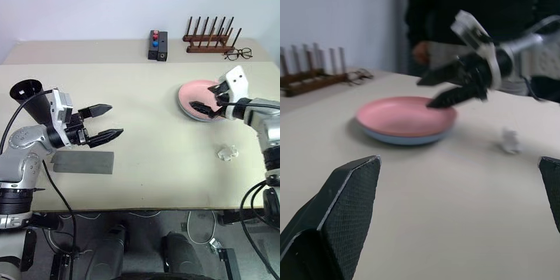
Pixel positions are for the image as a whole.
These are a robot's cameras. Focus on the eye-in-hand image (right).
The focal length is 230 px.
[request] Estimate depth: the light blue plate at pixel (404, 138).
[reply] 36.9 centimeters
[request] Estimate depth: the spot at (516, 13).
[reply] 77.4 centimeters
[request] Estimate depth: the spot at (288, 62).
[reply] 70.2 centimeters
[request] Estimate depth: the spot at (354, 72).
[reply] 83.1 centimeters
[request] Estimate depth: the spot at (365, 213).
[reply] 8.5 centimeters
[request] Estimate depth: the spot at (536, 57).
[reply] 33.1 centimeters
